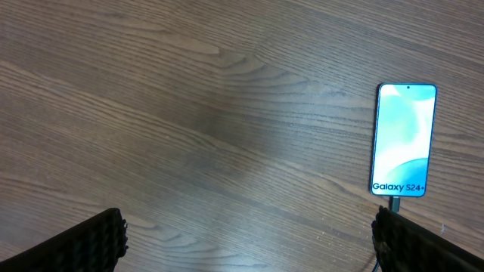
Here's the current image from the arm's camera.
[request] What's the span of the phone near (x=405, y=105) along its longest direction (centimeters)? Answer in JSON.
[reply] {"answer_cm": 15.7}
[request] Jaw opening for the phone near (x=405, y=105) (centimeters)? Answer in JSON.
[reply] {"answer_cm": 7.6}
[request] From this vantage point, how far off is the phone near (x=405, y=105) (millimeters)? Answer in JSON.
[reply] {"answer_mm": 330}
